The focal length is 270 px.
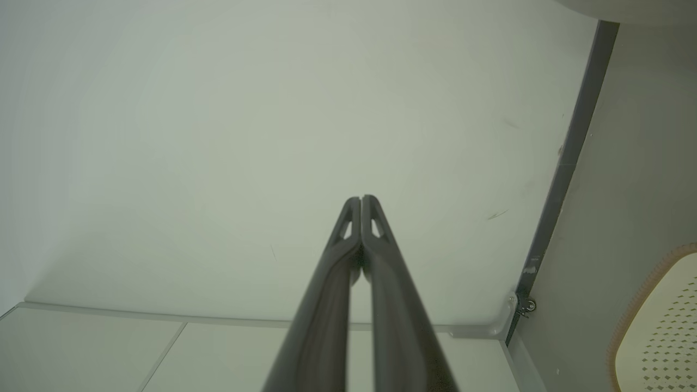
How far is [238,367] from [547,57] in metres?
1.277

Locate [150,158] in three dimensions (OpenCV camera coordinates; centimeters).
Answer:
(-58.2, -17.0, 77.4)

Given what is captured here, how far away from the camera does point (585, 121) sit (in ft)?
2.195

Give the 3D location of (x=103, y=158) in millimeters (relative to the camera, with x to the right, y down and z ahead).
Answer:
(-731, -172, 776)

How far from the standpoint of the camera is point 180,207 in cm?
86.2

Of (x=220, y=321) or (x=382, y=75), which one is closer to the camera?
(x=382, y=75)

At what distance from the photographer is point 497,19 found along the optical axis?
1.889ft

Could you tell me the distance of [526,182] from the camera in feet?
2.518

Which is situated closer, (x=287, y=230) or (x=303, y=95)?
(x=303, y=95)

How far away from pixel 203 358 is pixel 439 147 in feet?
3.490

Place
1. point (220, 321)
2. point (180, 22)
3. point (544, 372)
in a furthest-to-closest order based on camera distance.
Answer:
1. point (220, 321)
2. point (544, 372)
3. point (180, 22)

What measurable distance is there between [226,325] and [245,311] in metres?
0.091

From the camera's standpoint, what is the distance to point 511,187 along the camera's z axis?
0.777 metres

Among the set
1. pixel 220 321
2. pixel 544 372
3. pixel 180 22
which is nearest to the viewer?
pixel 180 22

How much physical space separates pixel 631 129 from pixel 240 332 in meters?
1.324

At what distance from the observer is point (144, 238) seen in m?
0.931

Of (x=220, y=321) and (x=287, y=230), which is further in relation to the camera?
(x=220, y=321)

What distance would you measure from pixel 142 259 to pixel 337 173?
0.815 metres

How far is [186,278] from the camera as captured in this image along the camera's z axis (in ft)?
3.373

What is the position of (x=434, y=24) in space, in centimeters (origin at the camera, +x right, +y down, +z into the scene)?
(19.0, -42.6, 58.8)

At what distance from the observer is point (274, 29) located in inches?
23.83

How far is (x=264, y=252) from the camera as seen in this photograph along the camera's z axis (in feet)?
3.054

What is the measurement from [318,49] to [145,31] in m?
0.410
